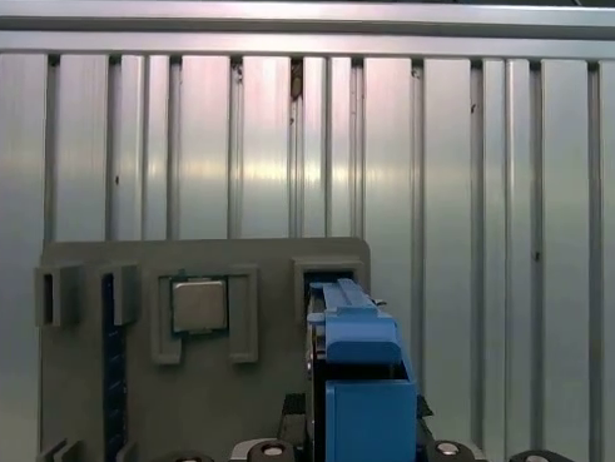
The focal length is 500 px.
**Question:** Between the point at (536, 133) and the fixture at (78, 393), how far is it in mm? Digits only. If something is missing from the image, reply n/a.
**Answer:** 345

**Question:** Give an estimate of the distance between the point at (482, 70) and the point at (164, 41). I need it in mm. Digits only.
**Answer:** 214

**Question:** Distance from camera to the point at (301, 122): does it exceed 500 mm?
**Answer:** no

